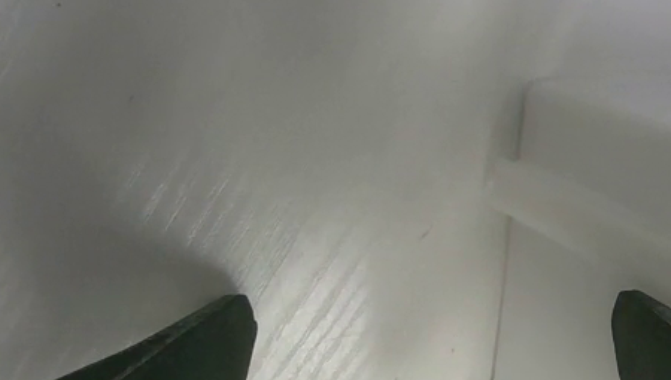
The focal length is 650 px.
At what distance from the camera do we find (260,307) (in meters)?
0.157

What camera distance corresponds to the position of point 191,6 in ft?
0.427

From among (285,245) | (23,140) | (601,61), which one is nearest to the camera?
(23,140)

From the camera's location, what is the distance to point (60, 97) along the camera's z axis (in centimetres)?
12.6

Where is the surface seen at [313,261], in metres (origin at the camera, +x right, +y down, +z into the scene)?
(-0.005, 0.018, 0.160)

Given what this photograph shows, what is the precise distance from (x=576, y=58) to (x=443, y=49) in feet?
0.146

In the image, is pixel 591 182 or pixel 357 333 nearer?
pixel 591 182

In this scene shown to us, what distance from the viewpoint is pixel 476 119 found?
6.55 inches

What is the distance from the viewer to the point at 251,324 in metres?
0.151

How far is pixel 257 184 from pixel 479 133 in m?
0.060

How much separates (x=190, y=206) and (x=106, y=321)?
30 millimetres

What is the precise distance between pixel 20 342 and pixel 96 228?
2.7 cm

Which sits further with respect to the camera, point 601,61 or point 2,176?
point 601,61

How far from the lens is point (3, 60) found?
0.121m

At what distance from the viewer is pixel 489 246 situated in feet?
0.601

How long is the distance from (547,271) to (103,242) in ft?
0.353

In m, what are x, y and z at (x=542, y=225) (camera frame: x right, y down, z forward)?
(0.053, 0.009, 0.158)

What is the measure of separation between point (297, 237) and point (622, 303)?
0.076 m

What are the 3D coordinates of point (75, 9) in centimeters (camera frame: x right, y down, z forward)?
(-4.5, -3.1, 12.3)

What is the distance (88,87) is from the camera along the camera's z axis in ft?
0.419

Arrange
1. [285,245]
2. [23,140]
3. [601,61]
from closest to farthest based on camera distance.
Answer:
[23,140]
[285,245]
[601,61]

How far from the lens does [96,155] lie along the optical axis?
132mm

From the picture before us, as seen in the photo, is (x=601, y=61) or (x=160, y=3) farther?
(x=601, y=61)
